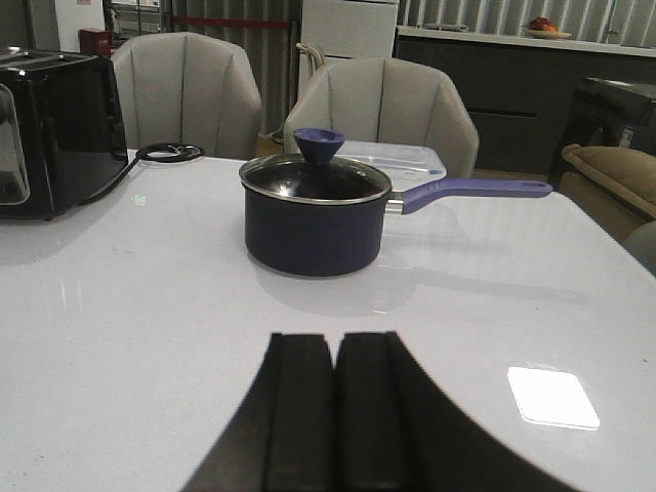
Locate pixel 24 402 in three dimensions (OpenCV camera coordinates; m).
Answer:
(-0.208, 0.116, 0.353)

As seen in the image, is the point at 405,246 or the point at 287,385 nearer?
the point at 287,385

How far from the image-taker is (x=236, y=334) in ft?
1.449

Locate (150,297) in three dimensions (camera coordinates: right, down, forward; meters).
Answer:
(-0.167, 0.061, 0.484)

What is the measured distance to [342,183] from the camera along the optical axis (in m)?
0.544

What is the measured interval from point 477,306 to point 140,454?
341 millimetres

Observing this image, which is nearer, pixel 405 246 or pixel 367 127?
pixel 405 246

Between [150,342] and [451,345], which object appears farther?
[451,345]

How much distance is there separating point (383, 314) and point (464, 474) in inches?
16.62

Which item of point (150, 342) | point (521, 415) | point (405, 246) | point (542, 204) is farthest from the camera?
point (542, 204)

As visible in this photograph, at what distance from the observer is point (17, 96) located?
55.2cm

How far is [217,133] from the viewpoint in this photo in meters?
1.572

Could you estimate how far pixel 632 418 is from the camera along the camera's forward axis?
1.262 ft

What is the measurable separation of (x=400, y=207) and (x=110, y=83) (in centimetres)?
48.6

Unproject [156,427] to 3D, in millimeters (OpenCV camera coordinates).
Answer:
(-113, 130, 341)

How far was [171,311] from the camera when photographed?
1.533 feet

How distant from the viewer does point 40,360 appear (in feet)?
1.292

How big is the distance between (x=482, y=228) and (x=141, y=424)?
1.727 feet

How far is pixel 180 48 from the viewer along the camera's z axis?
61.76 inches

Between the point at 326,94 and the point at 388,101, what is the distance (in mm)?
185

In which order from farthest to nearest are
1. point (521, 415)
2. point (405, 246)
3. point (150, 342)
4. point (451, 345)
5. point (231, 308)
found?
point (405, 246), point (231, 308), point (451, 345), point (150, 342), point (521, 415)

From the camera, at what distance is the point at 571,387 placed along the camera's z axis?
0.412 metres

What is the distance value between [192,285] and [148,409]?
17.2cm
